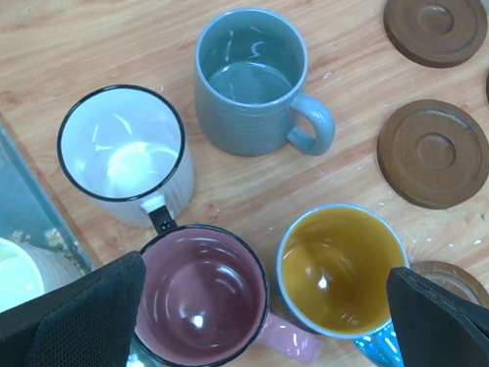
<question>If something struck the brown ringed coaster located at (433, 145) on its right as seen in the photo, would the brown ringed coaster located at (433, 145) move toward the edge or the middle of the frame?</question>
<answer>The middle</answer>
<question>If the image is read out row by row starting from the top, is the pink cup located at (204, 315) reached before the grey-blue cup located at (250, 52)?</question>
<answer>No</answer>
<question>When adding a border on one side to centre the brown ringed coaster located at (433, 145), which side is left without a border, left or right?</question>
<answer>Left</answer>
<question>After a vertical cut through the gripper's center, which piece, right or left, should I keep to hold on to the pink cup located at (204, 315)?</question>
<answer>Left</answer>
